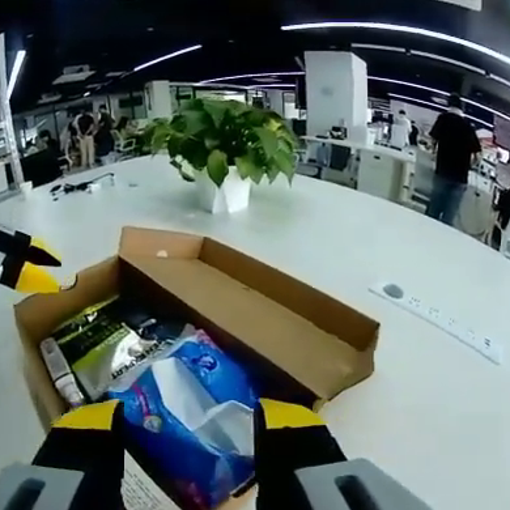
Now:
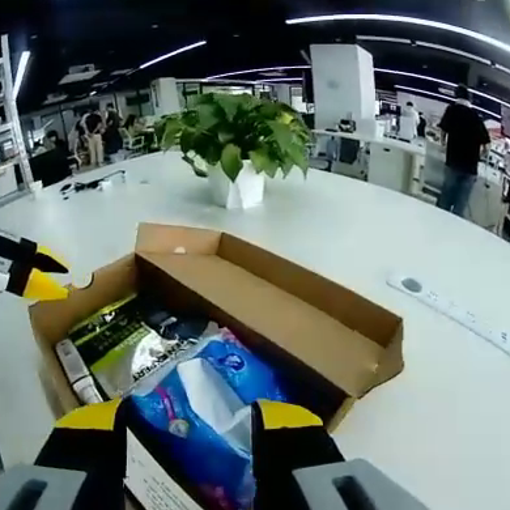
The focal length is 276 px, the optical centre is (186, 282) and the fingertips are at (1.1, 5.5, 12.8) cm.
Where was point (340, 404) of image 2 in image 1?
[311, 405]
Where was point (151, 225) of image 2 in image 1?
[134, 229]
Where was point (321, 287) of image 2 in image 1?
[299, 292]
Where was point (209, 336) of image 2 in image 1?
[185, 337]
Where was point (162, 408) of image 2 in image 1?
[138, 405]
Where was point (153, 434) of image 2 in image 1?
[129, 430]
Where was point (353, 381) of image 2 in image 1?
[324, 383]
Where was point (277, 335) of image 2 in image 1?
[251, 338]
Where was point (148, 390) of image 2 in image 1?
[125, 388]
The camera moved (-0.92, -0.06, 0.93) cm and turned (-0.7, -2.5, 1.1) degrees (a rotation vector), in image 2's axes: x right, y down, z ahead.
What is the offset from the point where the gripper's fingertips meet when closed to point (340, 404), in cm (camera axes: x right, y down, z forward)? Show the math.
Same point in image 1: (311, 405)
Lens distortion: too large to triangulate
Estimated depth ≈ 15.5 cm
Right of the camera ≈ 10.6 cm
Down from the camera ≈ 8.4 cm
From the fingertips = (right, down, depth) - fingertips = (10.6, 8.4, 15.5) - (1.1, 5.5, 12.8) = (9.5, 2.9, 2.7) cm
Would the fingertips close on that exact spot? no
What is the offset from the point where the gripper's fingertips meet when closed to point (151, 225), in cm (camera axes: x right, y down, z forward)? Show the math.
Same point in image 1: (134, 229)
Lens distortion: small
With the camera's turn undone = (134, 229) rotated by (0.7, 2.5, -1.1) degrees = (145, 227)
Shift in x = 145 - 151 = -6 px, too small to triangulate
Estimated depth ≈ 35.0 cm
Right of the camera ≈ -4.6 cm
Down from the camera ≈ -7.4 cm
From the fingertips = (right, down, depth) - fingertips = (-4.6, -7.4, 35.0) - (1.1, 5.5, 12.8) = (-5.7, -12.9, 22.2) cm
Would the fingertips close on that exact spot? no
